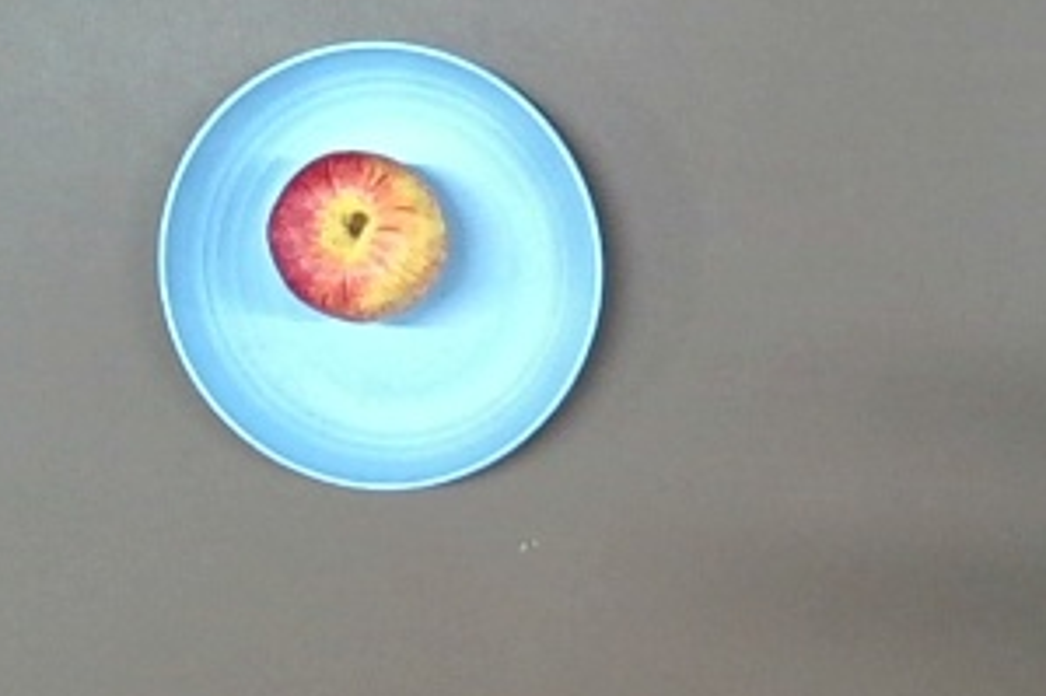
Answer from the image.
Which of these is tinier in real life, the apple at <362, 243> or the plate at <425, 400>?
[A] the plate [B] the apple
Answer:
B
Express, in the camera's frame, the shift needed to bring the plate at <425, 400> to the location of the apple at <362, 243>: left/right, up/down, forward/back.
[A] 1.6 centimetres left, 6.5 centimetres down, 6.1 centimetres back [B] 1.6 centimetres left, 6.5 centimetres up, 6.1 centimetres back
Answer:
B
